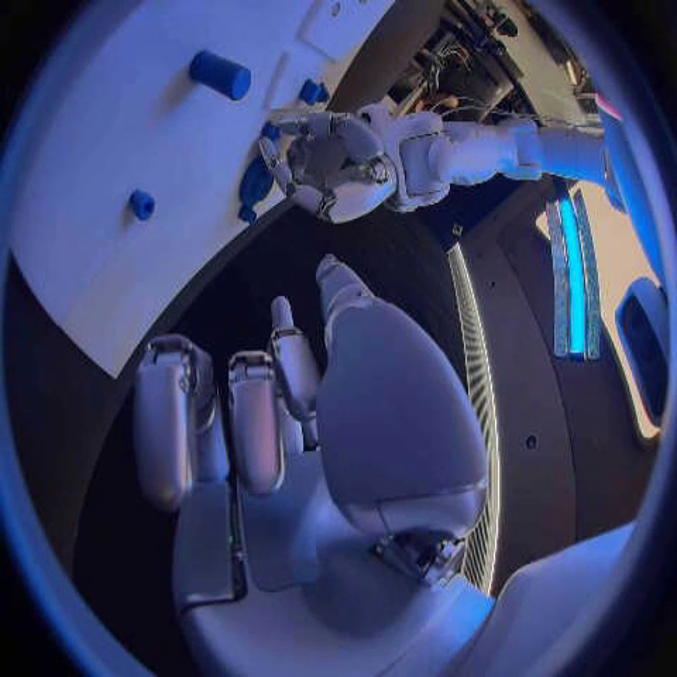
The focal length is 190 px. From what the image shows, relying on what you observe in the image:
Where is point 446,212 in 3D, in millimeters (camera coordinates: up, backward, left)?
(1457, -2266, -1631)

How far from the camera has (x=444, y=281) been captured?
81.01 inches

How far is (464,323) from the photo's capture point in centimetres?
195.3

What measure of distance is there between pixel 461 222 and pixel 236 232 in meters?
3.143

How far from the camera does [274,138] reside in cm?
17.0

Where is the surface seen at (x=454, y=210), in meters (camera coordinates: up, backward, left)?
(1.471, -2.212, -1.752)

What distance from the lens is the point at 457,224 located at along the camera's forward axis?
2.326m

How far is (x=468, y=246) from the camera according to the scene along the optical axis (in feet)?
7.421

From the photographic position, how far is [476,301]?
1.905m

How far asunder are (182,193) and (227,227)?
0.116 meters

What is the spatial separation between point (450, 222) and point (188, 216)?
10.370ft

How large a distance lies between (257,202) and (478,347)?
2.232 meters

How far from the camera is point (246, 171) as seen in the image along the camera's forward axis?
182 mm

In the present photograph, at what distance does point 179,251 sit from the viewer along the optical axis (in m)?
0.156

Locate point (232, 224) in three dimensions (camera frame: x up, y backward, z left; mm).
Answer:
(128, -231, 146)

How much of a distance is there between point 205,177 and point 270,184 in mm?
112

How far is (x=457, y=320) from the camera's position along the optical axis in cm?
198.7

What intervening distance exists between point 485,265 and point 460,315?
63.8 centimetres
